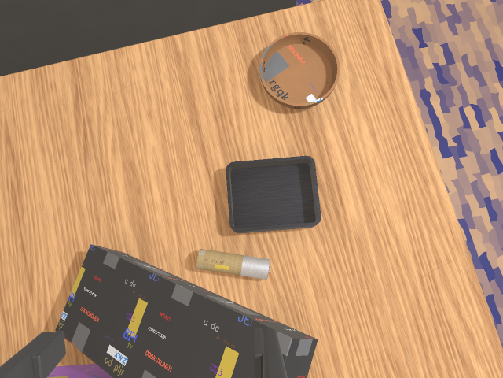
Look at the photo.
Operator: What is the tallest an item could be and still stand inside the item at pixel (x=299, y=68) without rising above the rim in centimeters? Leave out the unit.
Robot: 1.3
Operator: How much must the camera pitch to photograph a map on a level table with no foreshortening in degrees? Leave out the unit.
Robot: 11
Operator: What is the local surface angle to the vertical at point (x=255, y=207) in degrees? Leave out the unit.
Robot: 90
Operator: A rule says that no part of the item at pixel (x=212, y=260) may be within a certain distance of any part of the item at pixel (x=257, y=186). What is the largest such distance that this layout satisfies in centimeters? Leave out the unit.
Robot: 2.0
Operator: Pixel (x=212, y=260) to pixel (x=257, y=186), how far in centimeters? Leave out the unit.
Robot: 8.2
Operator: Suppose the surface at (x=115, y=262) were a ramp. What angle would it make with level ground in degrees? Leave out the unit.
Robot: 32
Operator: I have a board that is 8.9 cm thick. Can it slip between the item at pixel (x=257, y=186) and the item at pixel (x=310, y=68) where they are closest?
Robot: no
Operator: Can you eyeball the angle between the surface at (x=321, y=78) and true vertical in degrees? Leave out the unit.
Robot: 90
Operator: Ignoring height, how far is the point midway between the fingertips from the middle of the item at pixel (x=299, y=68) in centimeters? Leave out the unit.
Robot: 22.4
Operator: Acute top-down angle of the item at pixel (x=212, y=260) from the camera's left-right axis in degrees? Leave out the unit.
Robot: 9
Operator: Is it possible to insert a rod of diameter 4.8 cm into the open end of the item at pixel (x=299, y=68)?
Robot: yes
